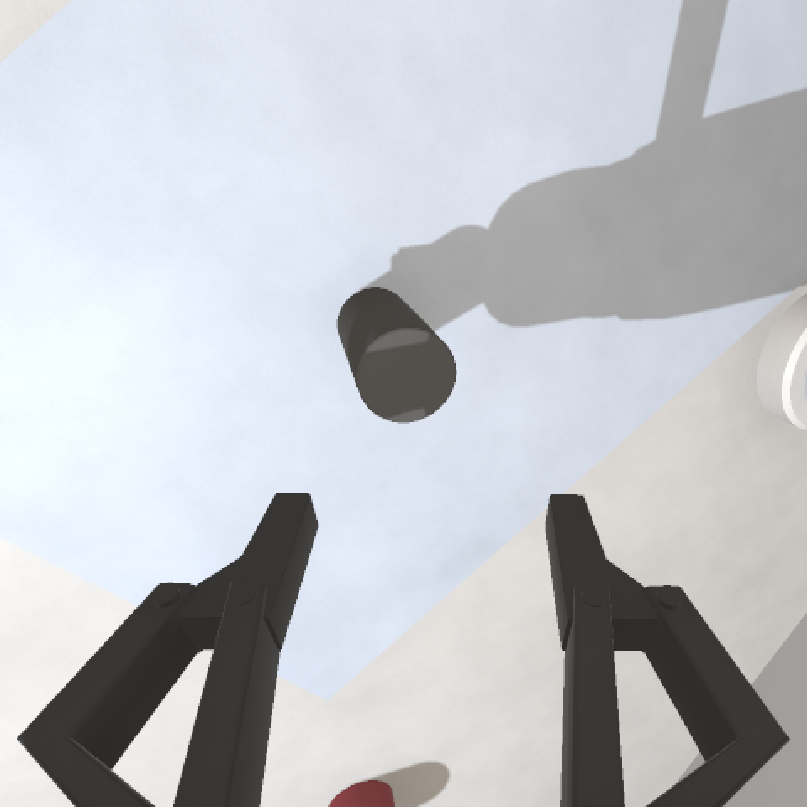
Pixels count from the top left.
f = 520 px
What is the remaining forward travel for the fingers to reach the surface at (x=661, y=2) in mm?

Around 188 millimeters to go.

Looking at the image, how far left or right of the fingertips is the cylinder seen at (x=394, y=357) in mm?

Best guess: 15 millimeters left.

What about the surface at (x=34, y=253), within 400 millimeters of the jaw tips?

yes

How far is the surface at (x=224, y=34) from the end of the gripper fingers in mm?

About 173 millimeters from the surface at (x=224, y=34).

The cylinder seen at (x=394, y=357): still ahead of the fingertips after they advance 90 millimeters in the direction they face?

no

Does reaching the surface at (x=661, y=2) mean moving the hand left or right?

Right.

